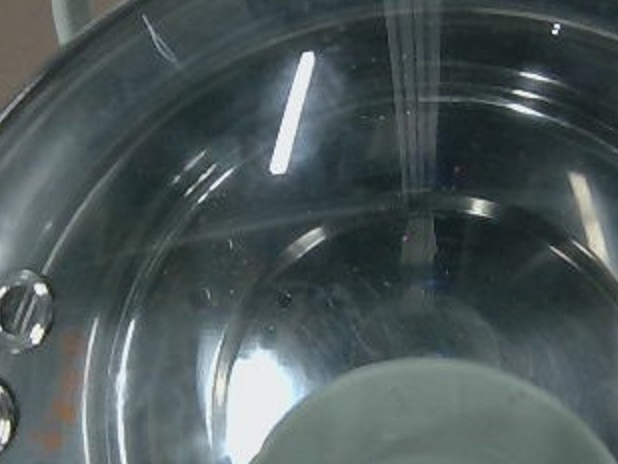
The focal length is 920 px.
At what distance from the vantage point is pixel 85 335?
0.741 feet

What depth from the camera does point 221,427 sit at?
0.262 meters

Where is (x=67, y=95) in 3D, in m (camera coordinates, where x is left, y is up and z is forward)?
(0.051, 0.029, 0.196)

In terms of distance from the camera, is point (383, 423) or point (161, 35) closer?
point (383, 423)

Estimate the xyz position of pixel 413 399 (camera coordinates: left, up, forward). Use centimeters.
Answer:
(-1.6, -2.6, 14.6)

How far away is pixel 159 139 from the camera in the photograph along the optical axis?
21.6 cm

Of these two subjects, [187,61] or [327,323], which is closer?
[187,61]

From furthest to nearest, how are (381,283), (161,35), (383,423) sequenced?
(381,283) → (161,35) → (383,423)

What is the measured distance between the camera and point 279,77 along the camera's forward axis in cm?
21.6

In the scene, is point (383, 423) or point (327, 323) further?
point (327, 323)

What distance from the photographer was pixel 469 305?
0.853 feet

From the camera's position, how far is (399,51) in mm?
213

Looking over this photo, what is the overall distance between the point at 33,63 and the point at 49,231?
0.148 metres

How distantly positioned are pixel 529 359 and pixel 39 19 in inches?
8.26

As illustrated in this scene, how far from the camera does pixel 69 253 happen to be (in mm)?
213

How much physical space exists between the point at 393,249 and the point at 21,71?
161 mm

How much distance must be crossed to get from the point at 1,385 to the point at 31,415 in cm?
1.2

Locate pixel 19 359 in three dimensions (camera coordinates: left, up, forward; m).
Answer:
(0.066, -0.029, 0.211)

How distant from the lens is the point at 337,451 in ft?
0.474

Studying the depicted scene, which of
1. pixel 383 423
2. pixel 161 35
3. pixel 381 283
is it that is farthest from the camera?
pixel 381 283

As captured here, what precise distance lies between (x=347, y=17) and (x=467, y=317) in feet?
0.320

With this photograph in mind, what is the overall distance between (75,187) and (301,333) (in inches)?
3.40

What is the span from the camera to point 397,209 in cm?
25.6
